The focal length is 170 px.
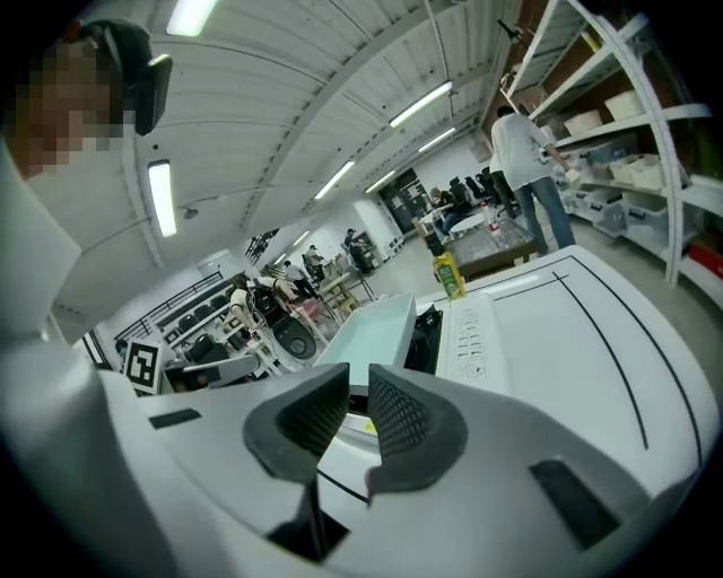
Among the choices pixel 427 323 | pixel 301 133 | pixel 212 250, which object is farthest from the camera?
pixel 212 250

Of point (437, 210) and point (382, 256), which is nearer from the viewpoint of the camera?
point (437, 210)

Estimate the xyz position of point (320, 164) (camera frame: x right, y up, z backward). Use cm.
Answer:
(-86.4, 251.6, -310.8)

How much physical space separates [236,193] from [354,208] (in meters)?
3.76

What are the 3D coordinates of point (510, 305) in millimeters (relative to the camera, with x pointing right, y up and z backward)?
(327, -49, -303)

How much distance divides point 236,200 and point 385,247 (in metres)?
4.62

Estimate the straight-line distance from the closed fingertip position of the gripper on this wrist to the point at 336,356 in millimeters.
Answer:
231

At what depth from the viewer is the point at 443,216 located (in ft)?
11.47

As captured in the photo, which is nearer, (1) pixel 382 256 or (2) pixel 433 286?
(2) pixel 433 286

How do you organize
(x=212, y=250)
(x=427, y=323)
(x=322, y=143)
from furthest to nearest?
1. (x=212, y=250)
2. (x=322, y=143)
3. (x=427, y=323)

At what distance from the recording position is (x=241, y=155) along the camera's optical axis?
1.67 metres

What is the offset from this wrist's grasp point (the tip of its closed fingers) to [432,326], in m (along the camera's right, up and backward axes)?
(0.137, -0.027, -0.187)

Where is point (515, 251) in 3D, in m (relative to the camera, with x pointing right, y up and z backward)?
(0.804, 0.168, -0.698)

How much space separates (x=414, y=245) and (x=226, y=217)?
5.22 metres

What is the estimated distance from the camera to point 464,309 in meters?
0.27

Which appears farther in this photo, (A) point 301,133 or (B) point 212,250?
(B) point 212,250

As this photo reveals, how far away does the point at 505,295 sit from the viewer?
1.099 ft

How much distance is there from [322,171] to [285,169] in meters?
1.08

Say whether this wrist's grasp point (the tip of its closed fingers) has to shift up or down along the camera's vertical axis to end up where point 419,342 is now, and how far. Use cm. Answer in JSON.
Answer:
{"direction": "down", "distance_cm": 4.9}

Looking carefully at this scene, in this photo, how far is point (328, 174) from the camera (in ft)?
12.20

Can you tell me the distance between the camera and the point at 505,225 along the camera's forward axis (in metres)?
0.99

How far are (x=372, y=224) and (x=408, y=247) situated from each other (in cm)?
147.8

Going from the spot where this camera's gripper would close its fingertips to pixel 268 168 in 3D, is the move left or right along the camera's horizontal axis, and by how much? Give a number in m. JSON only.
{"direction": "left", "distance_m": 1.527}

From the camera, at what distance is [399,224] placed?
612.3 centimetres

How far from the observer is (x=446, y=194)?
3.38 m

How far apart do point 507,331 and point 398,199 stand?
6338 millimetres

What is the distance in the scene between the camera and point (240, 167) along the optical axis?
1.87 meters
